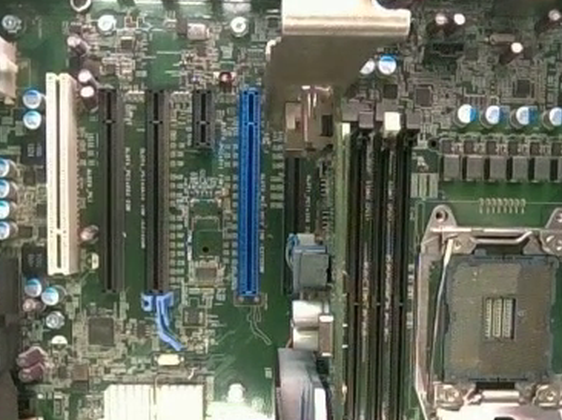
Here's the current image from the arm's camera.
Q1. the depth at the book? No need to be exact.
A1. Book not visible

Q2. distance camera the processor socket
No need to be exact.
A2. Approximately 28 centimetres

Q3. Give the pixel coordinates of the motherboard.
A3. (181, 239)

